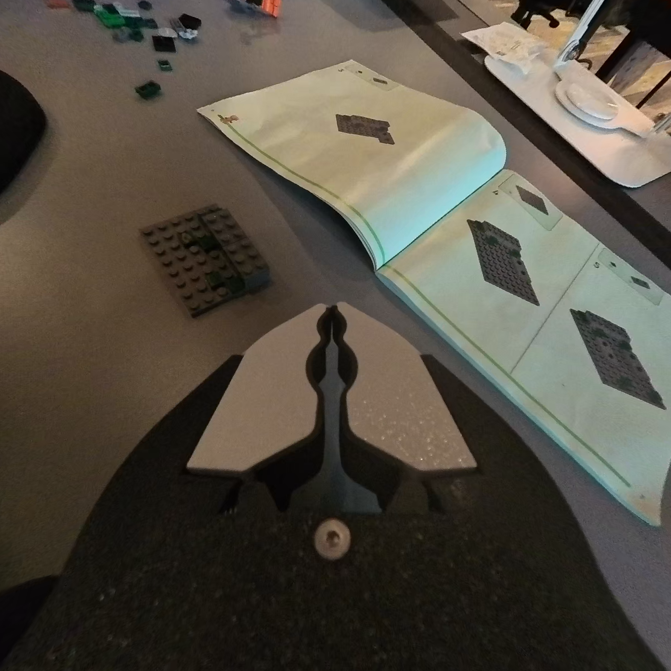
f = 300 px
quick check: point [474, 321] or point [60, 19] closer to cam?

Point [474, 321]

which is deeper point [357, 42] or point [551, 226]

Point [357, 42]

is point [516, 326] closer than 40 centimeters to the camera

Yes

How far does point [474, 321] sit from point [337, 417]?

Approximately 10.8 centimeters

